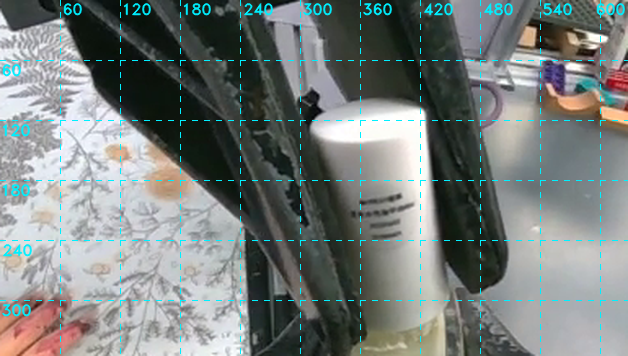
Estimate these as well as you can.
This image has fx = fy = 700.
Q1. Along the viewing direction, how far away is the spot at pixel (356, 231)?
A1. approx. 0.094 m

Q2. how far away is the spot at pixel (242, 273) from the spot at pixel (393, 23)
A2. approx. 0.515 m

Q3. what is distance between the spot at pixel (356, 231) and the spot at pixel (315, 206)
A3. approx. 0.006 m

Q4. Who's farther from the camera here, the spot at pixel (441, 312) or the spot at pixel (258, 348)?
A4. the spot at pixel (258, 348)

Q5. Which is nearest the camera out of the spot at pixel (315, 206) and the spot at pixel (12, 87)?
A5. the spot at pixel (315, 206)

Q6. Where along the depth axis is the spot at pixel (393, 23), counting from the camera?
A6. approx. 0.095 m

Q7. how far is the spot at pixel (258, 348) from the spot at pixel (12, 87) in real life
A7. approx. 0.350 m

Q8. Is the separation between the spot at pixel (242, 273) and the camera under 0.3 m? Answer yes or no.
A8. no

